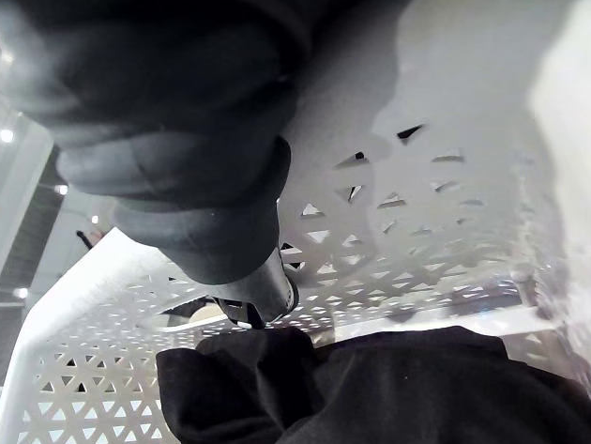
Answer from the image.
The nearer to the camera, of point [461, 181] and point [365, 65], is point [365, 65].
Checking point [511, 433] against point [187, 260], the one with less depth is point [187, 260].
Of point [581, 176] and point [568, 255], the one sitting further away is point [568, 255].
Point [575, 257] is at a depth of 80 mm.
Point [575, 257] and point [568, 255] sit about 5 mm from each other.
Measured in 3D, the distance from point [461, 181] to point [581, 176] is 23 mm.
